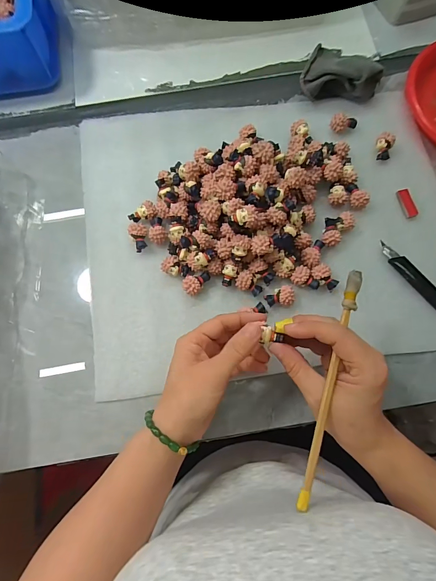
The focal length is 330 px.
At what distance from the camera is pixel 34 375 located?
1.129ft

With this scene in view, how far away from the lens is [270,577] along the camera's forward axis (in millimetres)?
192

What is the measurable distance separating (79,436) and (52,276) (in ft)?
0.566

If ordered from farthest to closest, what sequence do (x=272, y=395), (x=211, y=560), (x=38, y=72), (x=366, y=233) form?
1. (x=38, y=72)
2. (x=366, y=233)
3. (x=272, y=395)
4. (x=211, y=560)

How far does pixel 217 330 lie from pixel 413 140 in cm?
32.7

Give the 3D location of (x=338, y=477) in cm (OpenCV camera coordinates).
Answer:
(13.6, 21.1, 37.5)

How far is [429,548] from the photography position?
19.8 cm

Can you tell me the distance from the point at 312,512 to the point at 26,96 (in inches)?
22.03

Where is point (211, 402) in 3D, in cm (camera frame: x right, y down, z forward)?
(-0.5, 8.8, 26.1)

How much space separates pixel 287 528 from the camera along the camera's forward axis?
0.721 feet

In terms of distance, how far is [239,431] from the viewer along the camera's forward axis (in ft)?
1.070

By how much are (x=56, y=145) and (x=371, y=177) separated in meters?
0.384

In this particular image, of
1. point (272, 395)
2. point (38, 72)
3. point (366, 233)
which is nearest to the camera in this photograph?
point (272, 395)

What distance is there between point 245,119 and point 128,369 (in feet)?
1.080

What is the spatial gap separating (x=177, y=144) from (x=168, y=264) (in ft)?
0.535

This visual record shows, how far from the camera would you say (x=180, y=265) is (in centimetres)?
35.2

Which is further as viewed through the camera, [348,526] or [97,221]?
[97,221]

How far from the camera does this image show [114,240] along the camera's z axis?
1.227 feet

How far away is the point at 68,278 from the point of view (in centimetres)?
36.8

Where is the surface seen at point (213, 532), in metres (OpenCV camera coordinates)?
(-0.003, 0.164, 0.225)

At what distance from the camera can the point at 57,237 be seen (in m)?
0.382

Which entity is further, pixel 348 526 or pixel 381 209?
pixel 381 209

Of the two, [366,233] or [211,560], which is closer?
[211,560]
